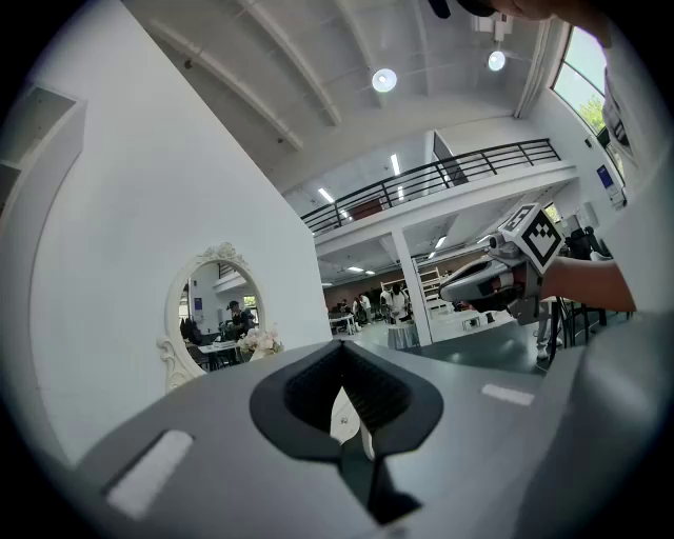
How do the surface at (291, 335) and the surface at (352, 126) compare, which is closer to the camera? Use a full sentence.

Between the surface at (352, 126) and the surface at (291, 335), the nearer to the camera turns out to be the surface at (291, 335).

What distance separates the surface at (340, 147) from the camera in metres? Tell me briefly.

The surface at (340, 147) sits 3.88 m from the camera.

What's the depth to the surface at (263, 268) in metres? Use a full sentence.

The estimated depth of the surface at (263, 268) from the camera is 0.95 m.

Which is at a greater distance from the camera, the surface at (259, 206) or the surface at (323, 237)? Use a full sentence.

Between the surface at (323, 237) and the surface at (259, 206), the one that lies farther from the camera is the surface at (323, 237).

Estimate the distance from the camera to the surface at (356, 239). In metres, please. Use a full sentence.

From the viewpoint of this photo, the surface at (356, 239) is 3.50 m away.

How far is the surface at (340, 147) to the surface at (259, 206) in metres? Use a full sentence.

From the surface at (340, 147) to the surface at (259, 206) it is 4.12 m.

